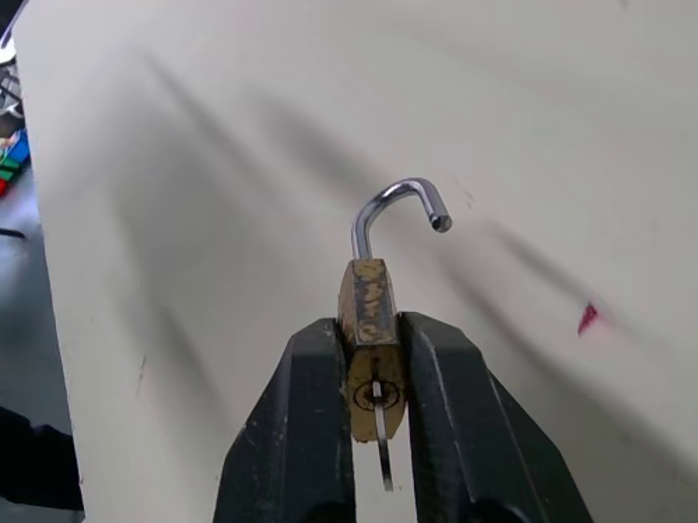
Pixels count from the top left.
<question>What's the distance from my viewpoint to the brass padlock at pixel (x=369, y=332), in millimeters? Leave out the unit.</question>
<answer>91</answer>
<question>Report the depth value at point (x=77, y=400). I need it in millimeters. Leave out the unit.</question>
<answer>201</answer>
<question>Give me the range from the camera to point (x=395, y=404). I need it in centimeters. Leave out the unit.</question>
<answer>9.2</answer>
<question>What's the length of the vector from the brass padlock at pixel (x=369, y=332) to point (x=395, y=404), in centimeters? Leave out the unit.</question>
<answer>1.3</answer>
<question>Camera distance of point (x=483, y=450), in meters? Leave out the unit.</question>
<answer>0.065</answer>
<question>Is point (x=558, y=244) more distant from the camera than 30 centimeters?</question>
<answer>No.</answer>
